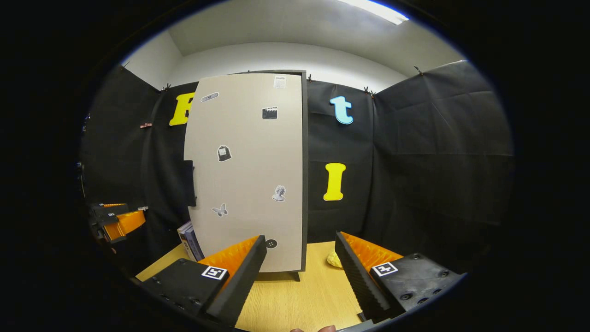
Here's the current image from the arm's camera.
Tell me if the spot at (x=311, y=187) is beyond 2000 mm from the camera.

No

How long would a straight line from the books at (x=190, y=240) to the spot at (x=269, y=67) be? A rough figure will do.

Approximately 1379 mm

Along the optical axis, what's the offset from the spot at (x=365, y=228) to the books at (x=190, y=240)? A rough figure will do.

Approximately -600 mm

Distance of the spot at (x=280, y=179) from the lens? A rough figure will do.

Approximately 329 mm

